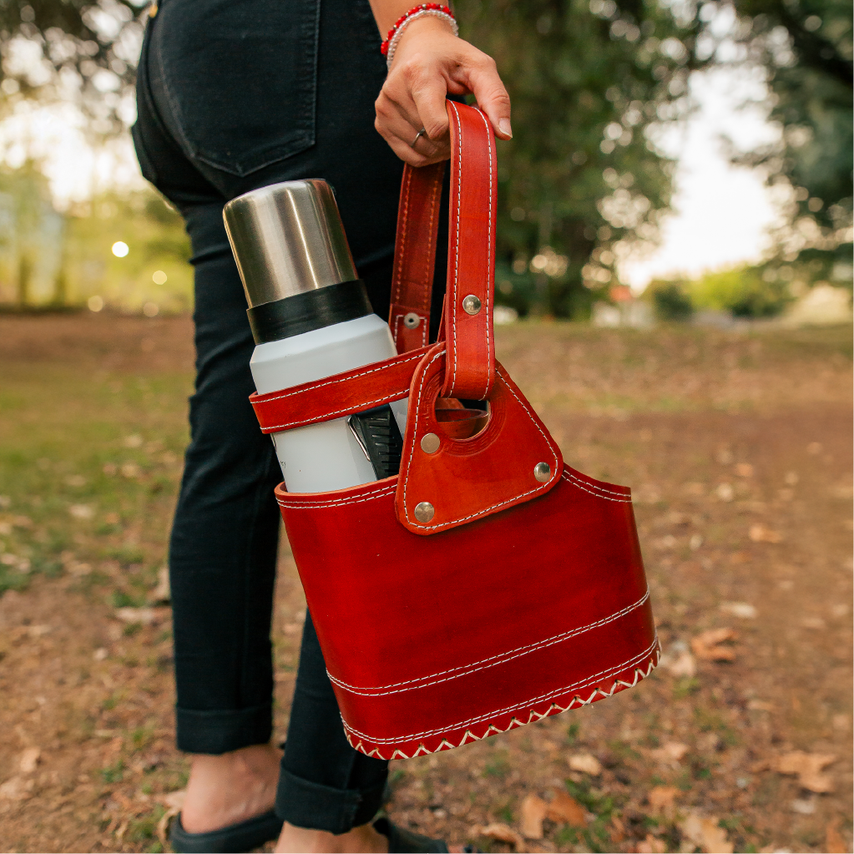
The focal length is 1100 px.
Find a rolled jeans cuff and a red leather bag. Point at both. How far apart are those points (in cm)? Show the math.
Rolled jeans cuff: pixel (325, 805), depth ≈ 89.3 cm
Red leather bag: pixel (462, 517), depth ≈ 75.7 cm
Offset in the image plane ≈ 26.6 cm
Depth offset = 89.3 - 75.7 = 13.6 cm
Total distance = √(offset in the image plane² + depth offset²) = √(26.6² + 13.6²) = 29.9 cm
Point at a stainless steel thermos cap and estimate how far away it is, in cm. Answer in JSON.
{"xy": [288, 240], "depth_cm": 78.0}
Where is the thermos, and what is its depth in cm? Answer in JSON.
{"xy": [312, 328], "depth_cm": 77.3}
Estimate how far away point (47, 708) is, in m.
1.31
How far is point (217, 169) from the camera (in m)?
0.85
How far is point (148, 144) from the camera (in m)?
0.91
